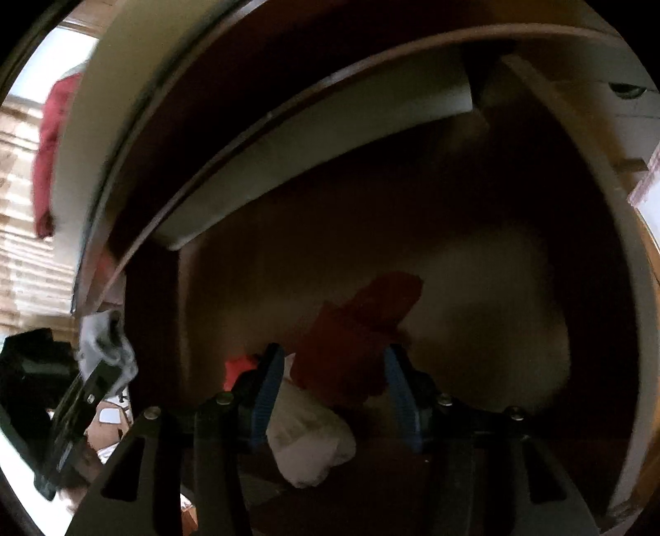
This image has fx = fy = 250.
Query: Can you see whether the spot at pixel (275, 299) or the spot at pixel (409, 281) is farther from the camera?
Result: spot at pixel (275, 299)
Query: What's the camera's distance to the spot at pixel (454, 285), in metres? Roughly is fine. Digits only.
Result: 0.14
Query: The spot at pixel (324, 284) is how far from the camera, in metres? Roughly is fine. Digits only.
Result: 0.19
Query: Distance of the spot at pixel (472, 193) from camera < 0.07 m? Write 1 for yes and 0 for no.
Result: 0
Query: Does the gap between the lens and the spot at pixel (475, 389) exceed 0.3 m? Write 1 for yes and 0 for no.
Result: 0
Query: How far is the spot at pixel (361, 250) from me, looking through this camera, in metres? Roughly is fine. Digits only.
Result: 0.18
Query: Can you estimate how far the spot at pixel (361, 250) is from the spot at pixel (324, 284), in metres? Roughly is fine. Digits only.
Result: 0.04
